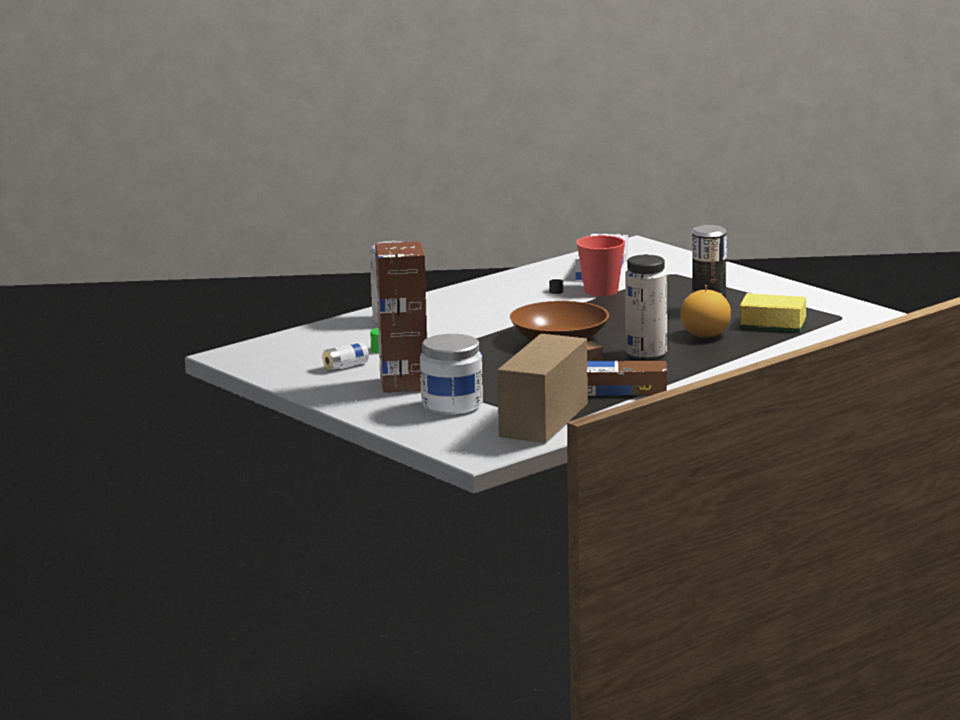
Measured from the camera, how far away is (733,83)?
299.43 inches

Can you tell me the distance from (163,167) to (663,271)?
12.504ft

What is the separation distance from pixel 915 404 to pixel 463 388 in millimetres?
631

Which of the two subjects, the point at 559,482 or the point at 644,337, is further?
the point at 559,482

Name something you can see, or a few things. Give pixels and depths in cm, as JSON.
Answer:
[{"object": "bowl", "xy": [559, 319], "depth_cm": 416.6}, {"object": "jar", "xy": [451, 374], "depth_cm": 379.1}]

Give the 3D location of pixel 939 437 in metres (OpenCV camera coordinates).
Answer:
(0.650, 0.110, 3.868)

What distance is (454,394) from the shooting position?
3800 millimetres

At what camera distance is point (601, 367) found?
12.733ft

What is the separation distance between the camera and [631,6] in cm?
752.2

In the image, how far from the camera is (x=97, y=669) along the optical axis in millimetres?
5278

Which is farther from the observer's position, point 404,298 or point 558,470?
point 558,470

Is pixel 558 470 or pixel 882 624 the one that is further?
pixel 558 470

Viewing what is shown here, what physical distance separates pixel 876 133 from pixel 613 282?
11.522 feet

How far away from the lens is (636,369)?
3.869 metres

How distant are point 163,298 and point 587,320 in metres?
3.550

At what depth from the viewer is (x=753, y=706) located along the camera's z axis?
3.741m

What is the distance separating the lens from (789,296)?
4.164 metres

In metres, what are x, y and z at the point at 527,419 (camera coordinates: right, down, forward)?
(0.064, 0.080, 3.700)
